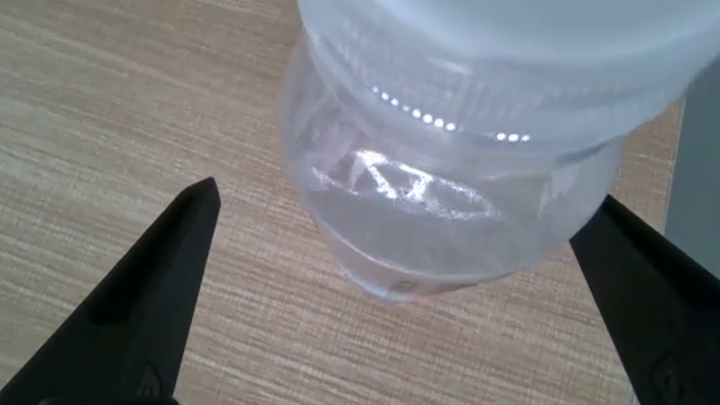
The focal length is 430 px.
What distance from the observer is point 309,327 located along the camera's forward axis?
213mm

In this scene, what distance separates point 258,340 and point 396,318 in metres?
0.070

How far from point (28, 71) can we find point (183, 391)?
0.213 meters

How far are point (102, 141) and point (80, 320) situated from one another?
0.664 ft

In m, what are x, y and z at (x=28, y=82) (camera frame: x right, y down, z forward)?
(-0.200, -0.072, 0.251)

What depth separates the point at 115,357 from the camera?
0.223 ft

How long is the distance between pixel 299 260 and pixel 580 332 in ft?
0.477

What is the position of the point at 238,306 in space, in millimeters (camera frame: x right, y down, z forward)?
(-62, 53, 216)

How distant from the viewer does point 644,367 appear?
0.281 ft

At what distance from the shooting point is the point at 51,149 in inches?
9.44

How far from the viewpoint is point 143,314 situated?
7.6 centimetres

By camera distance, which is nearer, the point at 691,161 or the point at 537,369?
the point at 537,369

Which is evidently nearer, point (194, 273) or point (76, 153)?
point (194, 273)

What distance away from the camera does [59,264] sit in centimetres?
22.2

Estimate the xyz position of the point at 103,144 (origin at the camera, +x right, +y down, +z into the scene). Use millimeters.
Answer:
(-147, -33, 240)

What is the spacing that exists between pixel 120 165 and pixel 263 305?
115 millimetres

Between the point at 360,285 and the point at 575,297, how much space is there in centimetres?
10.9

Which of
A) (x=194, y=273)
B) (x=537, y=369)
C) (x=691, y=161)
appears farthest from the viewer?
(x=691, y=161)

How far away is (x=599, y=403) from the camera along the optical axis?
0.204 m

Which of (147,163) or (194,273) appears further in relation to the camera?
(147,163)

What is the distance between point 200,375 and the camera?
0.207m

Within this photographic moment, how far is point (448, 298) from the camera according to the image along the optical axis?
216 millimetres

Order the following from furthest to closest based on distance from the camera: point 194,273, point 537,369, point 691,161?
point 691,161
point 537,369
point 194,273
